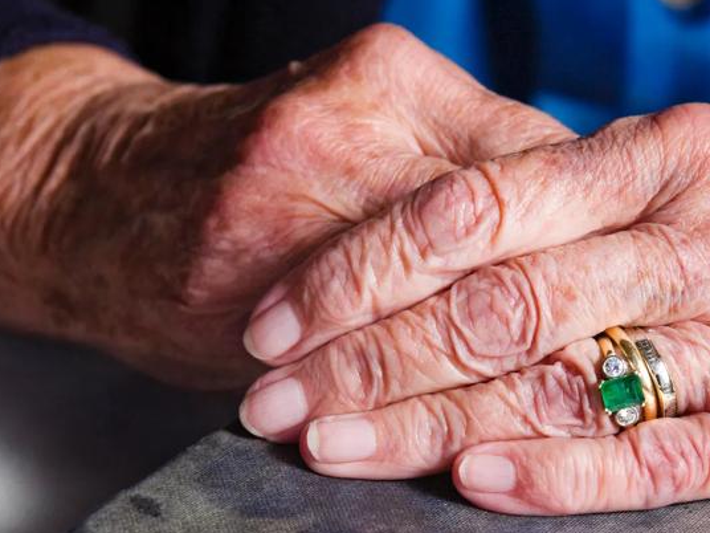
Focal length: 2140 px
1. Please report the distance between the lens and the ring near (625, 379).
Options: 71.5 centimeters | 115.7 centimeters | 44.2 centimeters
44.2 centimeters
2. What's the distance from my viewpoint to the point at (631, 491)?
Options: 20.1 centimeters | 9.2 centimeters | 43.5 centimeters
43.5 centimeters
3. From where this photo was taken, how far away is the point at (213, 188)?
Options: 47.8 centimeters | 69.6 centimeters
47.8 centimeters
4. What is the distance between the camera and the point at (704, 247)?
Options: 22.1 centimeters | 44.5 centimeters
44.5 centimeters
5. If I'm looking through this camera, how far away is the point at (693, 47)?
Options: 19.0 centimeters | 59.7 centimeters | 10.7 centimeters | 33.7 centimeters
59.7 centimeters
6. Length of the straight line joining the ring near (625, 379) and the point at (631, 491)?
Options: 4.3 centimeters | 2.4 centimeters
2.4 centimeters
